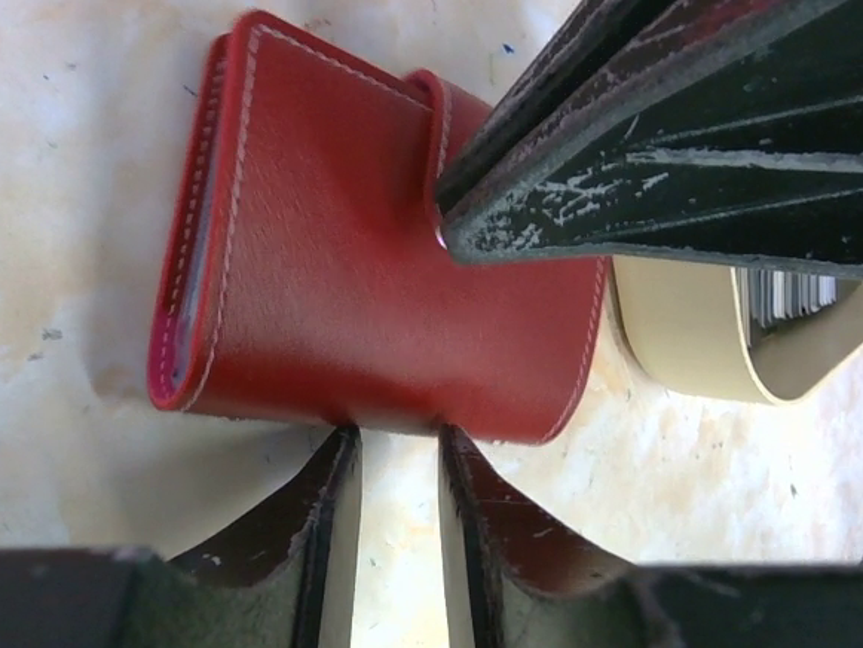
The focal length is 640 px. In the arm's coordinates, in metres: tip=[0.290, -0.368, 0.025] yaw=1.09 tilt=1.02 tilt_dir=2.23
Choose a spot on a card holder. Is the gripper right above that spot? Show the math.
Card holder: at (324, 326)
Spot straight below the gripper: (397, 440)
Error right in the picture: about -0.026 m
Error up in the picture: about 0.025 m
Picture right, in the arm's axes = (cos(yaw), sin(yaw)) = (cos(1.09), sin(1.09)) = (0.462, 0.887)
Picture up, in the arm's axes = (-sin(yaw), cos(yaw)) = (-0.887, 0.462)
Move = error right * picture right + error up * picture up = -0.026 * (0.462, 0.887) + 0.025 * (-0.887, 0.462) = (-0.034, -0.012) m
New position = tip + move = (0.290, -0.368) + (-0.034, -0.012) = (0.256, -0.380) m
Length of the move = sqrt((-0.034)^2 + (-0.012)^2) = 0.036 m
Lined up (within 0.02 m)? 0.036 >= 0.02, so no
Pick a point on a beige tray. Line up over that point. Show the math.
Beige tray: at (678, 296)
Spot straight below the gripper: (397, 440)
Error right in the picture: about 0.090 m
Error up in the picture: about 0.038 m
Picture right, in the arm's axes = (cos(yaw), sin(yaw)) = (cos(1.09), sin(1.09)) = (0.462, 0.887)
Picture up, in the arm's axes = (-sin(yaw), cos(yaw)) = (-0.887, 0.462)
Move = error right * picture right + error up * picture up = 0.090 * (0.462, 0.887) + 0.038 * (-0.887, 0.462) = (0.008, 0.097) m
New position = tip + move = (0.290, -0.368) + (0.008, 0.097) = (0.298, -0.271) m
Length of the move = sqrt(0.008^2 + 0.097^2) = 0.097 m
Lined up before moving (within 0.02 m)? 0.097 >= 0.02, so no
